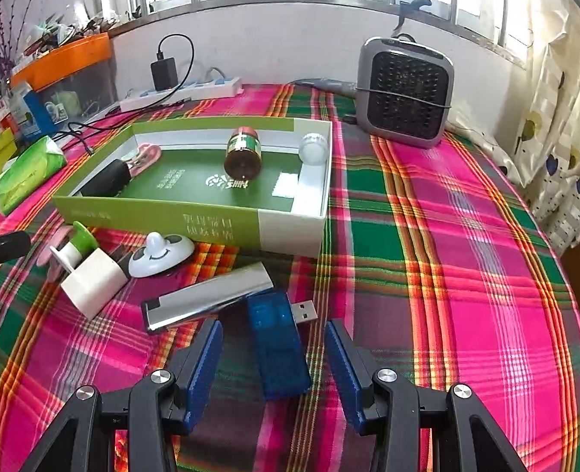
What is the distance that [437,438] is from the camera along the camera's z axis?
0.186ft

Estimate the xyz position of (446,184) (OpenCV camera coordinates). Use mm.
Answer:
(169, -59, 246)

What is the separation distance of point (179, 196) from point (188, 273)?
84mm

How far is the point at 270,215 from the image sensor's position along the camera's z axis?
15.0 cm

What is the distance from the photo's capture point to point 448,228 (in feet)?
0.641

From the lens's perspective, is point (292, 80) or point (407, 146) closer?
point (407, 146)

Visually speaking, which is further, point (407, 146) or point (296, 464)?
point (407, 146)

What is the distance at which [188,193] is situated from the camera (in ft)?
0.704

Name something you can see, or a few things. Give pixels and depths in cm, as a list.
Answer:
- power strip [186,90]: 41.7 cm
- brown bottle [242,153]: 20.7 cm
- grey heater [406,98]: 25.8 cm
- open green box [170,217]: 16.2 cm
- blue USB stick [279,349]: 11.4 cm

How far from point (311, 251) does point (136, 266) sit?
109 millimetres

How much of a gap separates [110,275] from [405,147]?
1.091ft

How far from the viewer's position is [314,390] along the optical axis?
0.368 ft

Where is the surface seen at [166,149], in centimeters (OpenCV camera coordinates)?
(-14.3, -10.5, 27.6)

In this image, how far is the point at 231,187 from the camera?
220mm

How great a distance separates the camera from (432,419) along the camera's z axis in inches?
2.35

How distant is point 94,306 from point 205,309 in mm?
76

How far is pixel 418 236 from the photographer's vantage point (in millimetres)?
187

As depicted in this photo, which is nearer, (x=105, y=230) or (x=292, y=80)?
(x=105, y=230)
